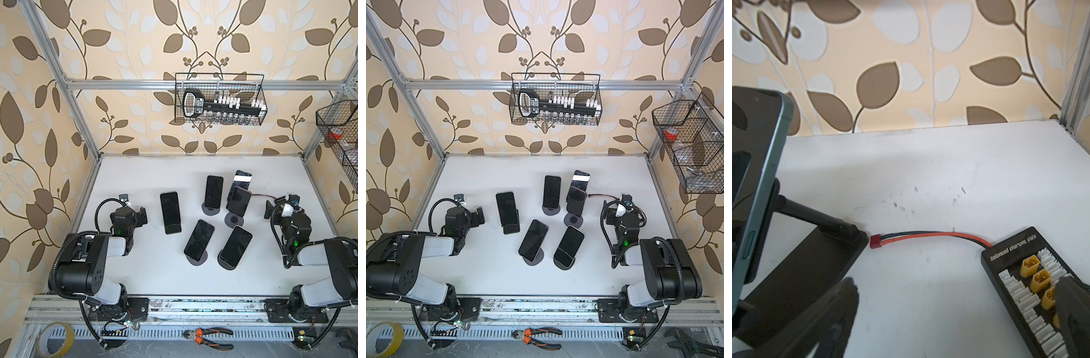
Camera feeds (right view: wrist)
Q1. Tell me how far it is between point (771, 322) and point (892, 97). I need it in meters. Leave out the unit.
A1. 0.387

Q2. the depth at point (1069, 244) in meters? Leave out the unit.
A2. 0.191

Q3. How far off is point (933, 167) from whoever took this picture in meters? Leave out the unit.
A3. 0.340

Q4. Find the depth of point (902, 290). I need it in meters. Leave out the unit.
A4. 0.202

